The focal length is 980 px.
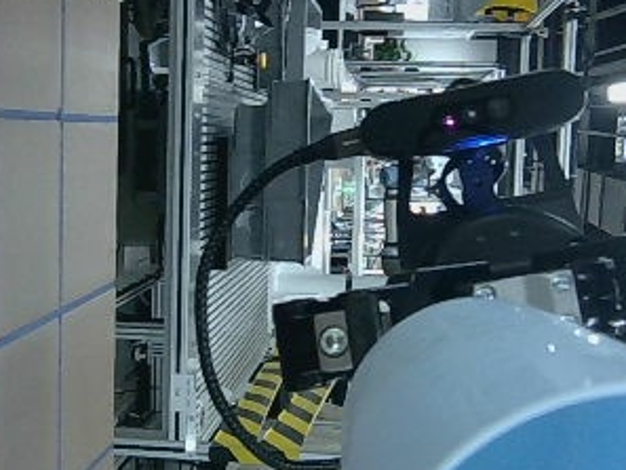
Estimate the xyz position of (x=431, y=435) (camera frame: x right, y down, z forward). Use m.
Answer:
(0.017, 0.029, 0.142)

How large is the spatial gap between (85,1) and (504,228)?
1012 mm

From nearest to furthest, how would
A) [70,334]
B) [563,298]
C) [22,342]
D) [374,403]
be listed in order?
[374,403] < [563,298] < [22,342] < [70,334]

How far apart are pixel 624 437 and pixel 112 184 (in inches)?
49.76

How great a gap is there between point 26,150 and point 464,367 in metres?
0.979

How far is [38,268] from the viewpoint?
1129mm

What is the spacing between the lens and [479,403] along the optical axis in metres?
0.141

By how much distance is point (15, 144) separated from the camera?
1039 mm

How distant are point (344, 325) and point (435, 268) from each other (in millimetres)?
49

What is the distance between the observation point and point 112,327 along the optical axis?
1435 millimetres

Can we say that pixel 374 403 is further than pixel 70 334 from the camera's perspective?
No

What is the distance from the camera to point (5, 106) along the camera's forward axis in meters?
1.008

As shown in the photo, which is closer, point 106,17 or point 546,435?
point 546,435

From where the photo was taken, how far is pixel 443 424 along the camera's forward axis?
0.465 ft

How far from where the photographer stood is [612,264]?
0.995 feet

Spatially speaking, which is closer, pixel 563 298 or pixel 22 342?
pixel 563 298

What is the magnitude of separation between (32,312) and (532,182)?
2.718 ft

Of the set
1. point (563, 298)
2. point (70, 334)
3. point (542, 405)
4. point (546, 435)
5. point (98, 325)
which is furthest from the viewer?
point (98, 325)

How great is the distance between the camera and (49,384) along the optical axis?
117.9 cm

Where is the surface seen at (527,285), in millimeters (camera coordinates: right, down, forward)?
(67, 16, 306)

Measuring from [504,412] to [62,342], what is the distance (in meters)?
1.140

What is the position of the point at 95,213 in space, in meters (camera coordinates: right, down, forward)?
(-0.297, -0.029, 1.329)

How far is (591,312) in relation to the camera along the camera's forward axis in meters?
0.301
